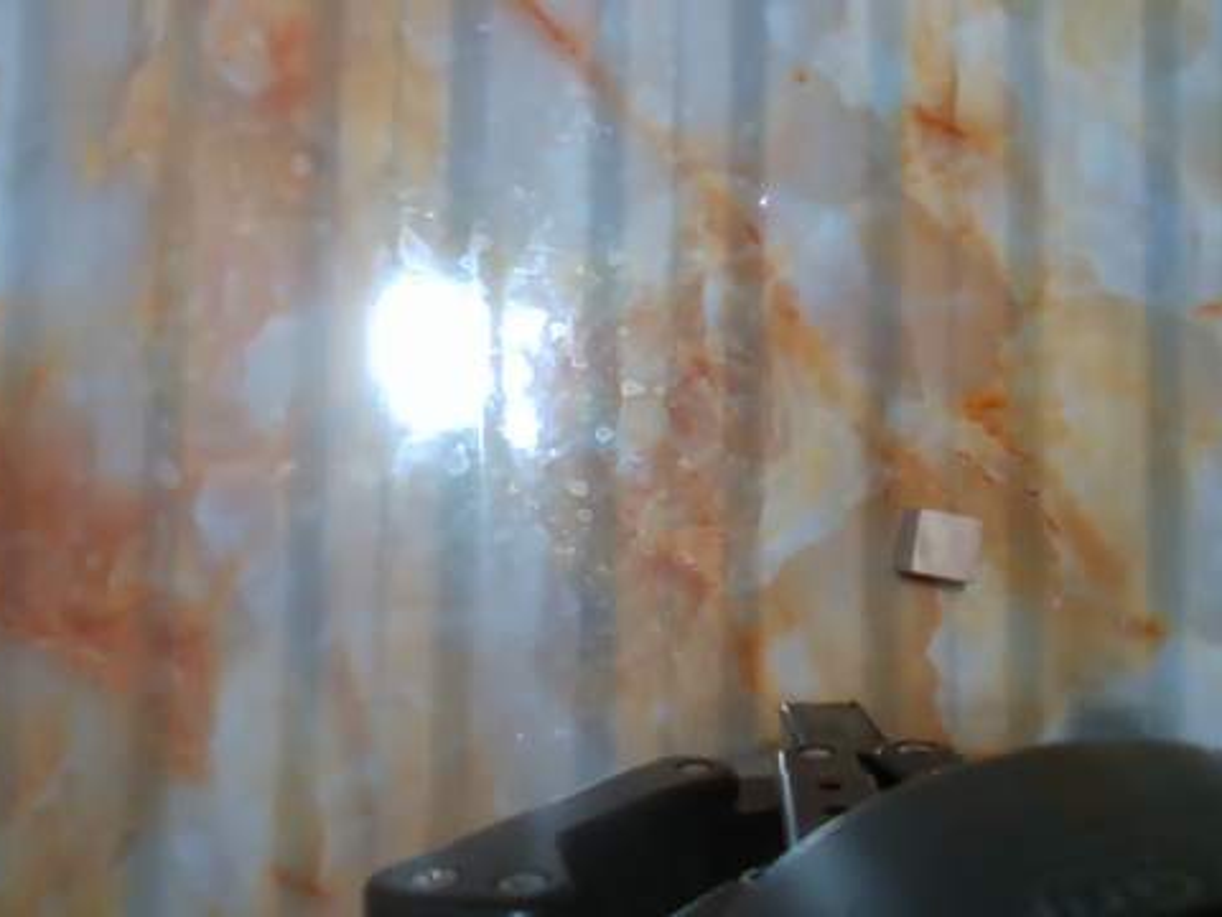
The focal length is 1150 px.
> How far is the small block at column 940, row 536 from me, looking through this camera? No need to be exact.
35 cm
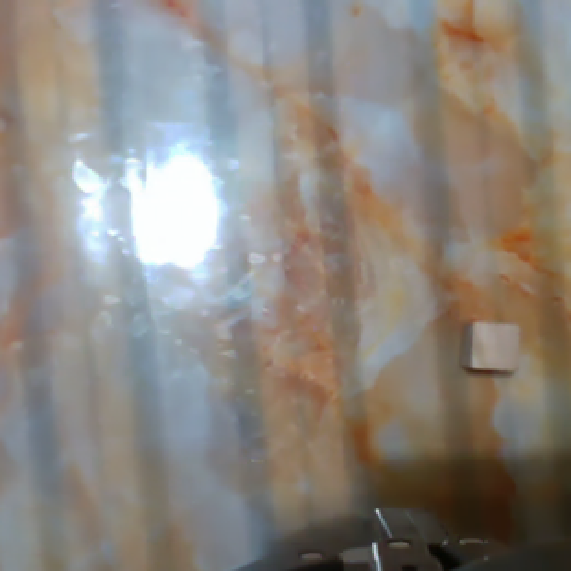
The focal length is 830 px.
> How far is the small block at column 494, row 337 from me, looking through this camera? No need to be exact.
34 cm
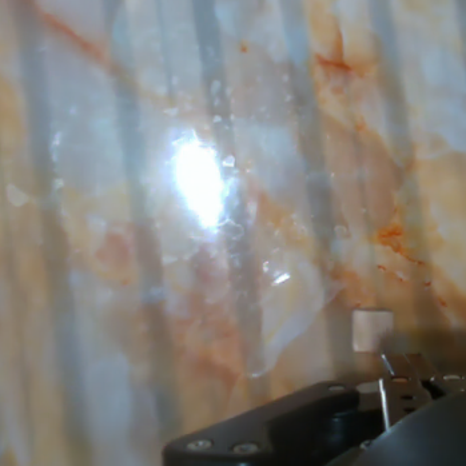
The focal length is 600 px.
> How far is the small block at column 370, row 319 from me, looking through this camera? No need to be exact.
29 cm
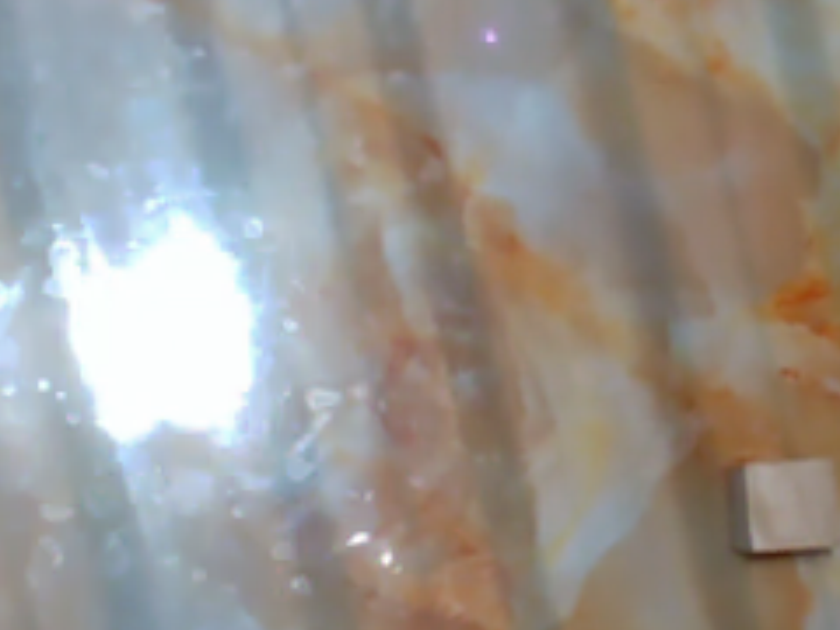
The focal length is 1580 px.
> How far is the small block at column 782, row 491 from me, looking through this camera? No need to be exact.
35 cm
